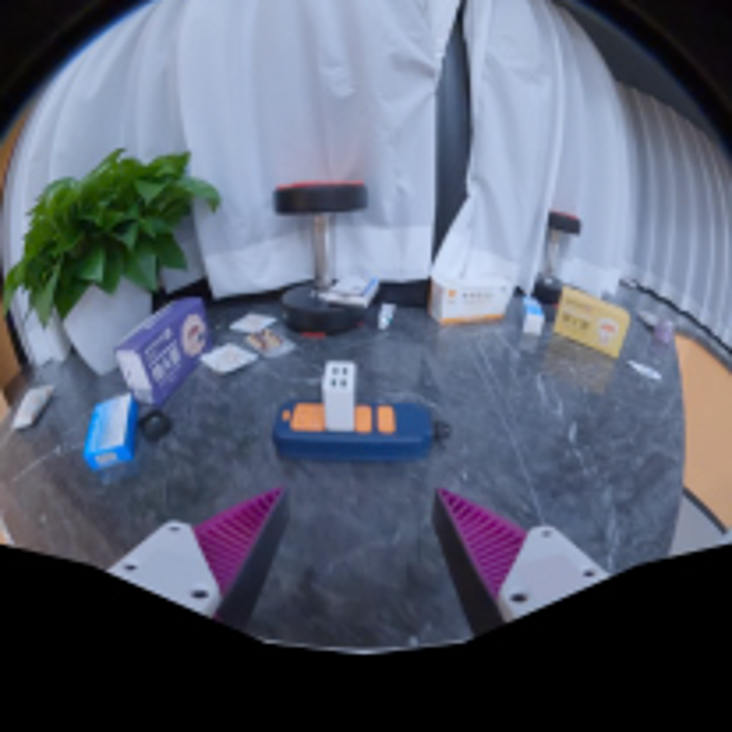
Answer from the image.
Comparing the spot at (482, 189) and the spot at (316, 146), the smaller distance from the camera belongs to the spot at (316, 146).
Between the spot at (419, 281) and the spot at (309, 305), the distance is 233 millimetres.
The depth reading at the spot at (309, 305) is 538 millimetres.
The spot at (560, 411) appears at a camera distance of 374 millimetres.
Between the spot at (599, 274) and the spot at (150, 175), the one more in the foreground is the spot at (150, 175).
